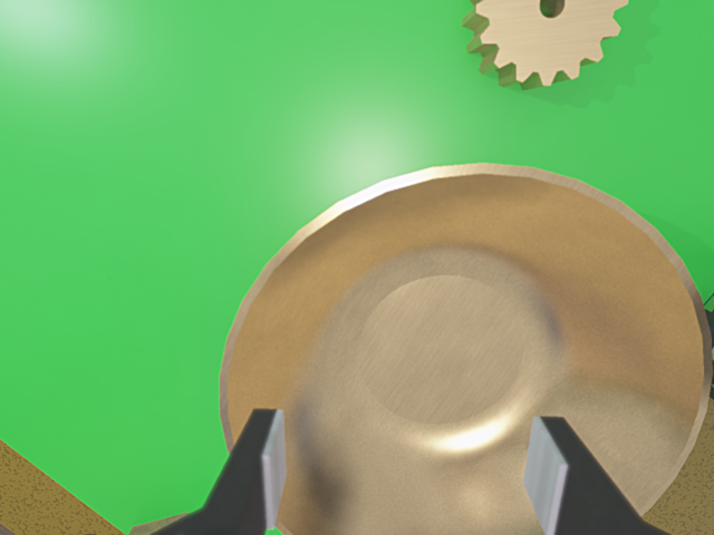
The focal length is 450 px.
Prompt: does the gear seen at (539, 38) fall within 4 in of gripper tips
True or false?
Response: False.

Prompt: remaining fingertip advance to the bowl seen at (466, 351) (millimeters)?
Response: 97 mm forward.

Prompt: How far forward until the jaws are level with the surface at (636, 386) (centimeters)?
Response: Around 7.4 cm to go.

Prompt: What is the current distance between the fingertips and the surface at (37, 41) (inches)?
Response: It measures 7.6 in.

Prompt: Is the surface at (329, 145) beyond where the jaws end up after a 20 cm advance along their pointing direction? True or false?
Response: False.

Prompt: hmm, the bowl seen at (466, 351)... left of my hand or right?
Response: Right!

